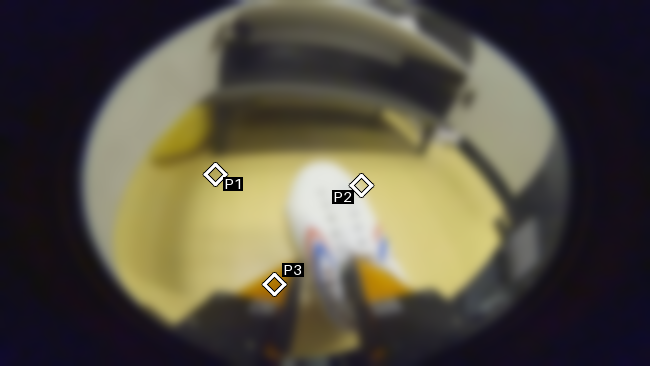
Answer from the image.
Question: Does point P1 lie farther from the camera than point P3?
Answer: yes

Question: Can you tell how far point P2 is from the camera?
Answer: 248 millimetres

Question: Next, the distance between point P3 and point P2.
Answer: 200 millimetres

